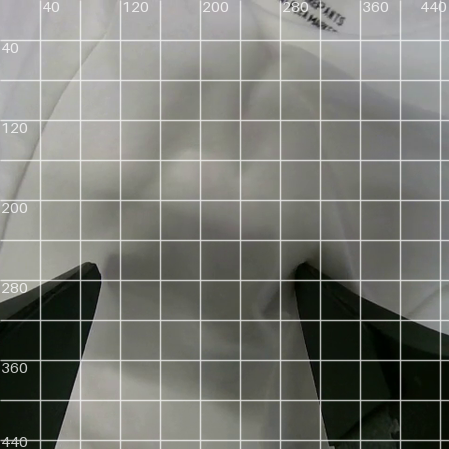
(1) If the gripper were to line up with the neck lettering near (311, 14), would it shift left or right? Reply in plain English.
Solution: Right!
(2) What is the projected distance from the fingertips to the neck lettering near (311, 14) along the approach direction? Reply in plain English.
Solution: Approx. 4.7 centimetres.
